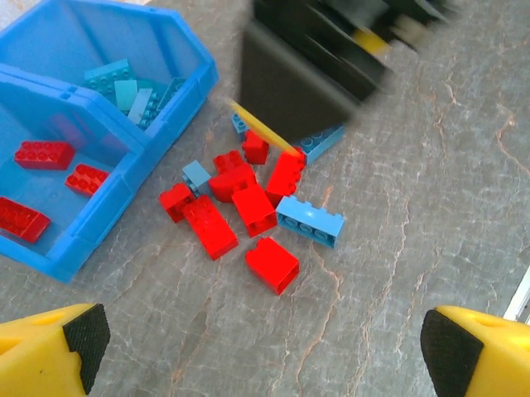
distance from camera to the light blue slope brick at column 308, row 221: 12.1 inches
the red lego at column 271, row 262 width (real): 1.7 inches
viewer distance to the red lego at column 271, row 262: 11.5 inches
